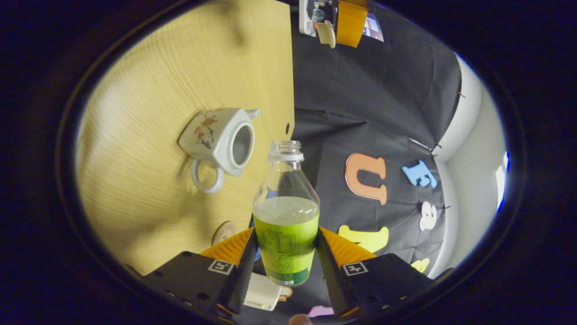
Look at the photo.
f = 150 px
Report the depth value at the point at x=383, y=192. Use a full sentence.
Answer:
The range from the camera to the point at x=383, y=192 is 68.8cm.
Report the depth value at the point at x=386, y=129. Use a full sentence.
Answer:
The range from the camera to the point at x=386, y=129 is 95.5cm.
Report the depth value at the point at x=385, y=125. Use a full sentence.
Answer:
The range from the camera to the point at x=385, y=125 is 91.6cm.
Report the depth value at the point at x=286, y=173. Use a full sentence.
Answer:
The range from the camera to the point at x=286, y=173 is 11.6cm.
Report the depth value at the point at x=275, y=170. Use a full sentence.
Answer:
The range from the camera to the point at x=275, y=170 is 11.7cm.
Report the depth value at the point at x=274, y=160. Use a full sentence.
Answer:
The range from the camera to the point at x=274, y=160 is 11.5cm.
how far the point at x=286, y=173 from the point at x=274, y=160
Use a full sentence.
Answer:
distance from the point at x=286, y=173 to the point at x=274, y=160 is roughly 1.5cm
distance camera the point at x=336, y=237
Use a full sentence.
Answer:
Measured from the camera, the point at x=336, y=237 is 11.1cm away.
